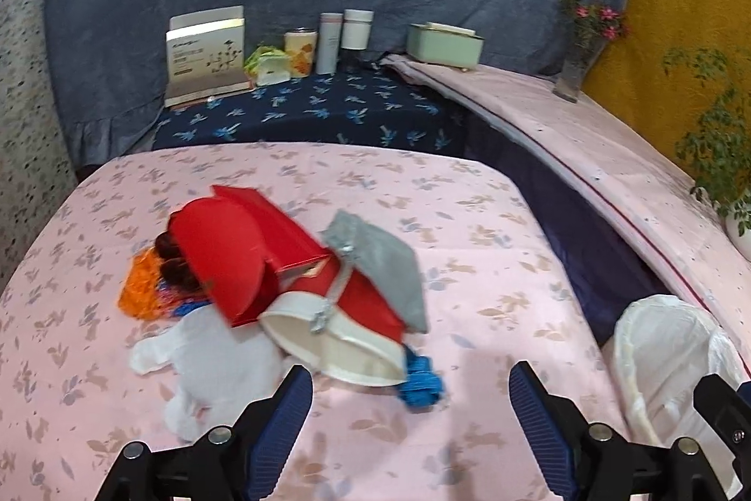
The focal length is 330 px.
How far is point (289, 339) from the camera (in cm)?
18.5
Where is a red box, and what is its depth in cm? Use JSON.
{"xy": [257, 256], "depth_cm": 17.1}
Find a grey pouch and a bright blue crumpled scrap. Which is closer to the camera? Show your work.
Grey pouch: at (385, 262), depth ≈ 21.7 cm
Bright blue crumpled scrap: at (420, 386), depth ≈ 19.5 cm
Depths: 19.5 < 21.7
Closer: bright blue crumpled scrap
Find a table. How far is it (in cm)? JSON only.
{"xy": [461, 229], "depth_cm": 34.2}
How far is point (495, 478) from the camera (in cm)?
17.9
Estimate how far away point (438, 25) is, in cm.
70.1
